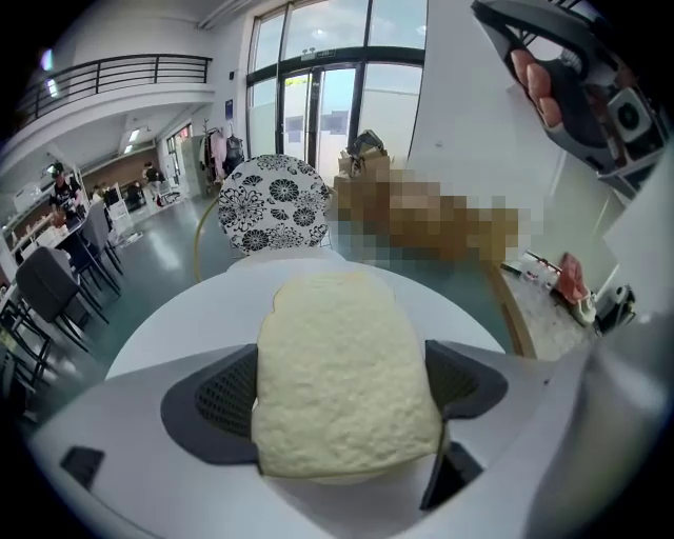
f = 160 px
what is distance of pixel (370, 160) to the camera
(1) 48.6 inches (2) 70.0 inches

2

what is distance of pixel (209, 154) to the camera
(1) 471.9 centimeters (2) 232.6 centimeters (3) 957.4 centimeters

2

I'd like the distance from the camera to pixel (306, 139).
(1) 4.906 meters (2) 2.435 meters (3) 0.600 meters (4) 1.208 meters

2

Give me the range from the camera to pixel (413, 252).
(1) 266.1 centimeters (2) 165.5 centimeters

2

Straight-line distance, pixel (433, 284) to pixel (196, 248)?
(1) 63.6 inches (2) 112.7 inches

1

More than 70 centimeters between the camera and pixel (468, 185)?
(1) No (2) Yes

2

